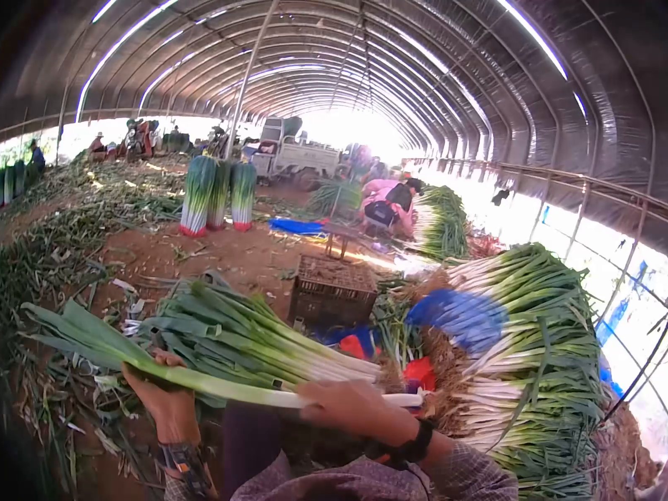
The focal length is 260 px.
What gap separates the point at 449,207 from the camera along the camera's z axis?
10.919ft

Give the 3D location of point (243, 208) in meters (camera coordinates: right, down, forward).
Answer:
(-0.853, -0.397, 2.295)

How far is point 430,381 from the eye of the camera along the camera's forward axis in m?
0.991

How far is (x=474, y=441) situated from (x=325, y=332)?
3.297 feet

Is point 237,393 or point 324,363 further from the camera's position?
point 324,363

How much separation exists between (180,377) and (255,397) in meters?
0.111

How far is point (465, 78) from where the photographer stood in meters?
4.126

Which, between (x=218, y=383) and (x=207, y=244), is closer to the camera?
(x=218, y=383)

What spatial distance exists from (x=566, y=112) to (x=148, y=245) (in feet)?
16.500

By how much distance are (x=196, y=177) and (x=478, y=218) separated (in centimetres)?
534.9

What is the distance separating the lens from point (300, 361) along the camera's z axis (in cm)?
69.5

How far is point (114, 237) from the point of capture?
4.457ft

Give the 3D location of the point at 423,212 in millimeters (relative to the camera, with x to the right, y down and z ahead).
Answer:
(1196, -528, 3296)

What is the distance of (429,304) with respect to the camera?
126.4cm

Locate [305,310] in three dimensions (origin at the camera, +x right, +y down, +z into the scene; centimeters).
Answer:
(-17.0, 35.1, 147.7)

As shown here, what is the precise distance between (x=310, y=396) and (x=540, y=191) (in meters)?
4.559

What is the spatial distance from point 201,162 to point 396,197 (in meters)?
2.029

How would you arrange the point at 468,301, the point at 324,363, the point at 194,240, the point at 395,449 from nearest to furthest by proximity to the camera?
1. the point at 395,449
2. the point at 324,363
3. the point at 468,301
4. the point at 194,240

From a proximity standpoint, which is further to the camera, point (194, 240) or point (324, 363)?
point (194, 240)

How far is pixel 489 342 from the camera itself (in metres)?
0.885

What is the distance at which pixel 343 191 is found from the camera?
3.183 metres

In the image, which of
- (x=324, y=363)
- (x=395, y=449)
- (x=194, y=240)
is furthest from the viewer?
(x=194, y=240)

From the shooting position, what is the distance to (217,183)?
6.555 feet
